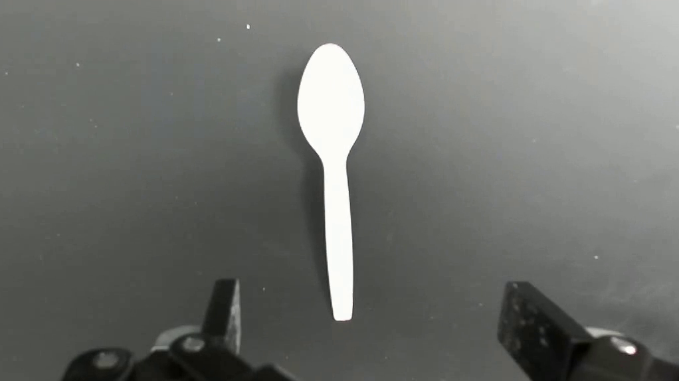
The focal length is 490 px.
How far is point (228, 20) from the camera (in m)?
0.235
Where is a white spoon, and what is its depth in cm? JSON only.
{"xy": [330, 100], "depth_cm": 23.8}
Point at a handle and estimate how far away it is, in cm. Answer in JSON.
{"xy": [336, 191], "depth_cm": 25.5}
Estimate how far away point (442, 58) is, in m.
0.238
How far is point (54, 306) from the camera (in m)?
0.284
